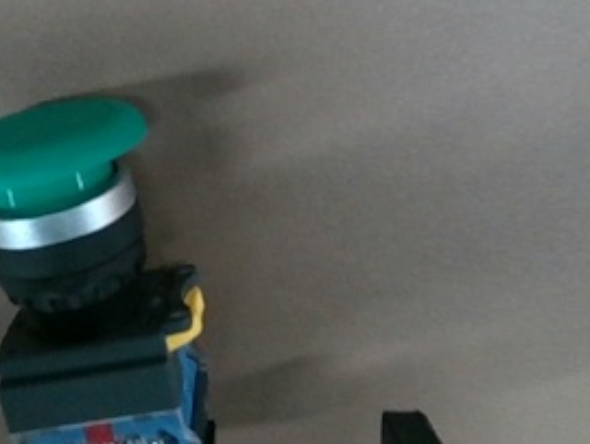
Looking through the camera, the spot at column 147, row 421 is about 15.3cm away.
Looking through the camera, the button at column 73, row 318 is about 15.3cm away.
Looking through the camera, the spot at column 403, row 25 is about 16.7cm away.
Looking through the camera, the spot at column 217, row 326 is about 18.6cm away.
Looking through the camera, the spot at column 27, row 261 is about 14.7cm away.
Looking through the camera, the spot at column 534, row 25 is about 16.9cm away.
